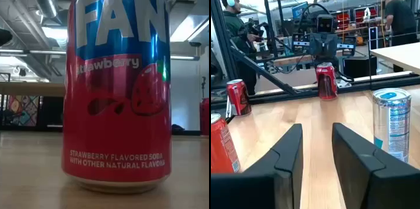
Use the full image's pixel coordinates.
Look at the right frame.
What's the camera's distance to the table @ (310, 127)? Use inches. 21.1 inches
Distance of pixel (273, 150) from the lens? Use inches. 2.9 inches
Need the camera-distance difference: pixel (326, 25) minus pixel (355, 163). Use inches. 19.8 inches
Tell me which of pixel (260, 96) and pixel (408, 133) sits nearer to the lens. pixel (408, 133)
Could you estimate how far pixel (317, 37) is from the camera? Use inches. 21.6 inches
